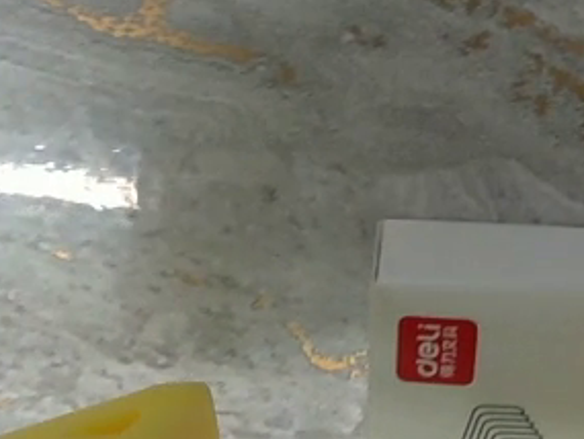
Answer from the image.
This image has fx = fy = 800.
[request] Distance from camera to pixel (x=224, y=64): does it exceed 0.06 m? Reply YES or NO.
[reply] YES
[request] the depth at pixel (x=44, y=152)?
[reply] approximately 0.10 m
[request] Tell me if pixel (x=390, y=68) is nearer to the camera than 0.13 m. Reply YES or NO.
[reply] YES
[request] what depth is pixel (x=294, y=347) at
[reply] approximately 0.11 m
[request] How far off is pixel (x=152, y=113) from whoever took this picture?
[reply] approximately 0.10 m
